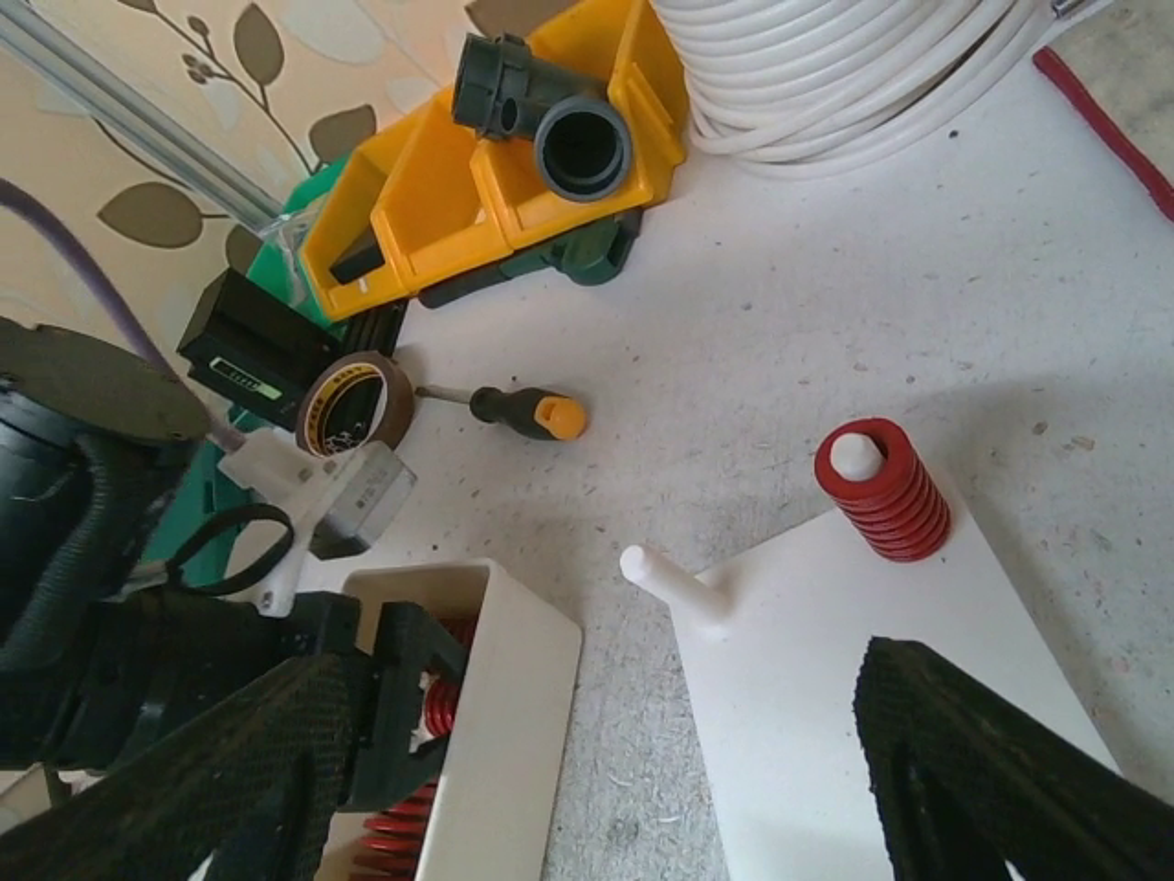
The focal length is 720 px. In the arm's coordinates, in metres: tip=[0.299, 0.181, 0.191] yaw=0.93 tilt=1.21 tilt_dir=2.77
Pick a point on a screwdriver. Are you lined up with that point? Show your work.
Screwdriver: at (540, 413)
Spot straight below the gripper: (951, 851)
Error right in the picture ≈ -0.146 m
Error up in the picture ≈ 0.219 m
Picture right, in the arm's axes = (cos(yaw), sin(yaw)) = (cos(0.93), sin(0.93)) = (0.598, 0.802)
Picture up, in the arm's axes = (-sin(yaw), cos(yaw)) = (-0.802, 0.598)
Move = error right × picture right + error up × picture up = -0.146 × (0.598, 0.802) + 0.219 × (-0.802, 0.598) = (-0.263, 0.014) m
Target = tip + move = (0.299, 0.181) + (-0.263, 0.014) = (0.036, 0.195) m
Length of the move = √((-0.263)² + 0.014²) = 0.263 m
Lined up (within 0.02 m)? 0.263 ≥ 0.02, so no
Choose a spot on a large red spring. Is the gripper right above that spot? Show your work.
Large red spring: at (894, 505)
Spot straight below the gripper: (951, 851)
Error right in the picture ≈ 0.022 m, ignoring height (the point only appears left of the landing spot because of the viewpoint)
Error up in the picture ≈ 0.086 m
Picture right, in the arm's axes = (cos(yaw), sin(yaw)) = (cos(0.93), sin(0.93)) = (0.598, 0.802)
Picture up, in the arm's axes = (-sin(yaw), cos(yaw)) = (-0.802, 0.598)
Move = error right × picture right + error up × picture up = 0.022 × (0.598, 0.802) + 0.086 × (-0.802, 0.598) = (-0.056, 0.069) m
Target = tip + move = (0.299, 0.181) + (-0.056, 0.069) = (0.243, 0.250) m
Length of the move = √((-0.056)² + 0.069²) = 0.089 m
Lined up (within 0.02 m)? 0.089 ≥ 0.02, so no
